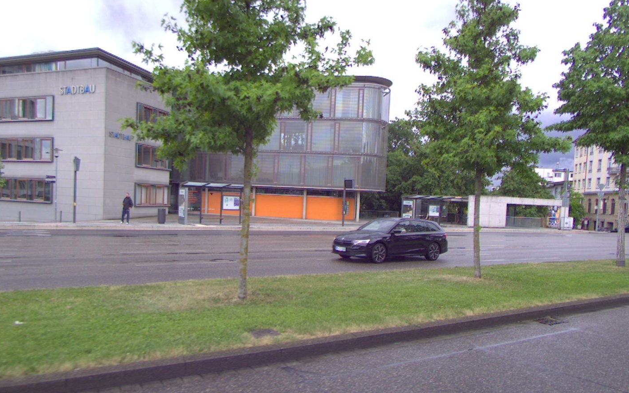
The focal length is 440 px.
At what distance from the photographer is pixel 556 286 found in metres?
9.03

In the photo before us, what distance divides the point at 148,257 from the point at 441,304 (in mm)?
9248

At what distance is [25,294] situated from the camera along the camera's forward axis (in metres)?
6.44

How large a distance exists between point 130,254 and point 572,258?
1452 centimetres

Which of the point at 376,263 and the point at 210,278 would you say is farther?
the point at 376,263

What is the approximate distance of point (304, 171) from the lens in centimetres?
4411

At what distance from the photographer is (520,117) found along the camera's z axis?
32.9 feet

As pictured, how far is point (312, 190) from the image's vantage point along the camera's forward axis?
51.8 m

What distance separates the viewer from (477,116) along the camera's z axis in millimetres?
9000

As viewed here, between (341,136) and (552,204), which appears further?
(552,204)

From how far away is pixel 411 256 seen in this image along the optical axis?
1606cm

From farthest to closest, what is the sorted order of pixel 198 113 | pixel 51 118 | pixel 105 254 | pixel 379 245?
pixel 51 118, pixel 379 245, pixel 105 254, pixel 198 113

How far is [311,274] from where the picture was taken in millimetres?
9774

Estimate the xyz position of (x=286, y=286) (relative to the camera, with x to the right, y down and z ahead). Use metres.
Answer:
(-0.52, 1.58, 7.91)

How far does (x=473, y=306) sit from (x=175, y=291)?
4.73 meters

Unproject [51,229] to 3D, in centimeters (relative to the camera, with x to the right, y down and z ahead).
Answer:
(-1296, 154, 2063)

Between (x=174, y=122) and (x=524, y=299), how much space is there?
602 cm

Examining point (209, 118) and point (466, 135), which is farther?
point (466, 135)

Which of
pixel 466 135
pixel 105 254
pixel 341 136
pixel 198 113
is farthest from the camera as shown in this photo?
pixel 341 136

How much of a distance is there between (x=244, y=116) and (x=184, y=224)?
20.7 m

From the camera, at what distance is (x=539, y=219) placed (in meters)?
59.0

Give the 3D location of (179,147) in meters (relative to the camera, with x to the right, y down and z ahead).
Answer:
(-2.07, -0.72, 6.63)

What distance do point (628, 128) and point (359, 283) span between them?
31.2ft
